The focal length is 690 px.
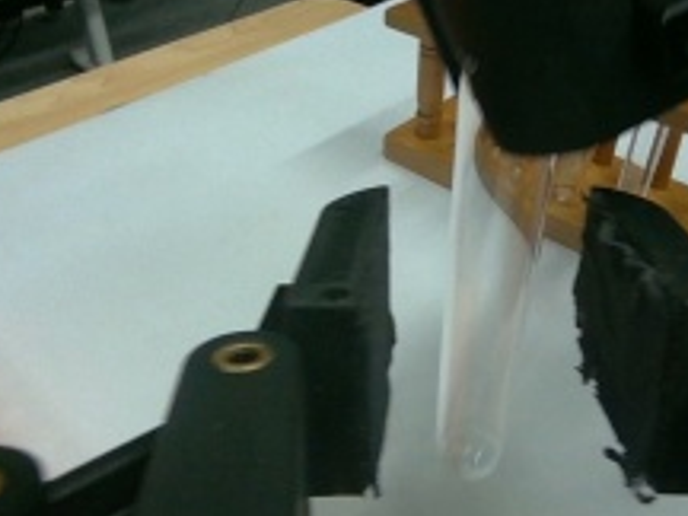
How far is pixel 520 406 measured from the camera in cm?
25.4

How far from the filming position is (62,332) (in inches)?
11.55

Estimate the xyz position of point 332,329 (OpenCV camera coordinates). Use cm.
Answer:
(-0.1, 0.8, 7.8)

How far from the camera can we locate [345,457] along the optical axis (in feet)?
0.27

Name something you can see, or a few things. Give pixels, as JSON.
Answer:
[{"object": "clear test tube", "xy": [488, 320]}]

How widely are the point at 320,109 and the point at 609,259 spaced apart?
0.36 metres

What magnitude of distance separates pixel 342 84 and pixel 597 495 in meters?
0.31

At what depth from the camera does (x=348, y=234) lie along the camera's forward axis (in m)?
0.09

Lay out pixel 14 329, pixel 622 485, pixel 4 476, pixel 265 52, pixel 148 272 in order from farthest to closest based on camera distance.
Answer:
pixel 265 52 > pixel 148 272 > pixel 14 329 > pixel 622 485 > pixel 4 476

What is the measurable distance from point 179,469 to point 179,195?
314mm

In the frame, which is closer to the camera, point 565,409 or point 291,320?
point 291,320

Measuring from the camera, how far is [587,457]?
0.24 metres

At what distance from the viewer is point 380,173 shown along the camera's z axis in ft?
1.22

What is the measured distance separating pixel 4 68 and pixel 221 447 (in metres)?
2.06

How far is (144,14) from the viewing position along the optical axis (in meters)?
2.12

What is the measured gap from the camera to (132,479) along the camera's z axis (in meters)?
0.07

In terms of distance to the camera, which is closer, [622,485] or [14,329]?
[622,485]

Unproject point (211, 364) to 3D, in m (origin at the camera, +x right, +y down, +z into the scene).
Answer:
(-0.013, 0.011, 0.074)
